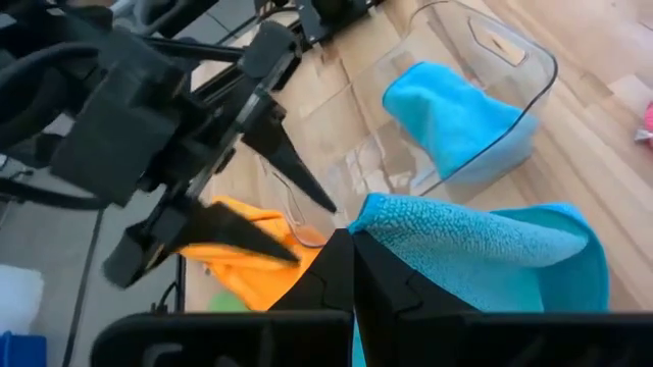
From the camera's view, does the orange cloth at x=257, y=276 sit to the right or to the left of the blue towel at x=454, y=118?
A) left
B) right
A

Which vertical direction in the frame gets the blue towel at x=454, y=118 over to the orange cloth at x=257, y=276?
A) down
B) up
A

